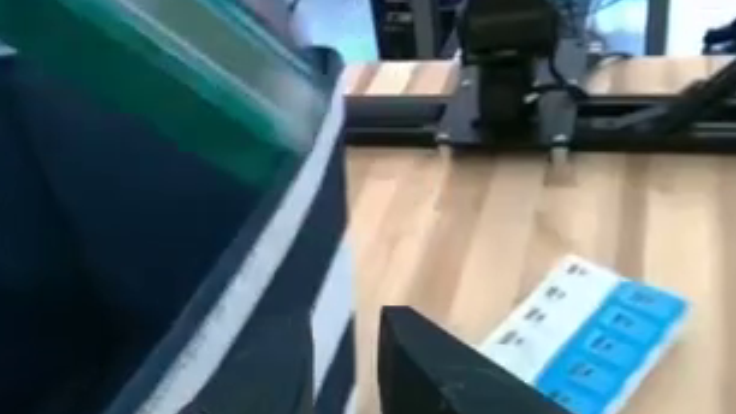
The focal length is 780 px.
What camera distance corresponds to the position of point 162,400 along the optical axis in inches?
9.47

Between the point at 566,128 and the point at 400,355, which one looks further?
the point at 566,128

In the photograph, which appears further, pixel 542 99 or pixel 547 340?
pixel 542 99

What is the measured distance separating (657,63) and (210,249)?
1.875ft

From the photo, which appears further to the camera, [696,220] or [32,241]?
[696,220]

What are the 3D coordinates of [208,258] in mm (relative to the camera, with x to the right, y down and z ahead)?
(-107, 34, 510)

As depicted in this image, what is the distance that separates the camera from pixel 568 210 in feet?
2.270

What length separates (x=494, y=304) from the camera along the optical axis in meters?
0.612

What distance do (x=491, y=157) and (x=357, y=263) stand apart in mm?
191

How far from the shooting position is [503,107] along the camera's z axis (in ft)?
2.469

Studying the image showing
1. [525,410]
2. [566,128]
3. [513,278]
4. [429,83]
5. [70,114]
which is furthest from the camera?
[429,83]

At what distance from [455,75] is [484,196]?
0.778ft

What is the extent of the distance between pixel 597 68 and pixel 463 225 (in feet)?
0.956

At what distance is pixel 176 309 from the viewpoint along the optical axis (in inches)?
21.25

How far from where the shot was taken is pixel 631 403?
0.520 meters

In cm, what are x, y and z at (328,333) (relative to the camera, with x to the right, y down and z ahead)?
(-2.2, 6.8, 42.2)

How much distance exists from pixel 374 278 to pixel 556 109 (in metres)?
0.263

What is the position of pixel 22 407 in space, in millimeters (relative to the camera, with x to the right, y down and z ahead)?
(-237, 138, 510)

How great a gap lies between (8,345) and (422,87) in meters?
0.555

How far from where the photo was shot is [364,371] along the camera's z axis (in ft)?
1.879

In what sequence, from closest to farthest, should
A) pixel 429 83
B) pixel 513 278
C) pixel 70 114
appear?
pixel 70 114, pixel 513 278, pixel 429 83

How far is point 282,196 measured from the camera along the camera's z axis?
31.1cm

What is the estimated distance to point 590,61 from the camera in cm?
87.6
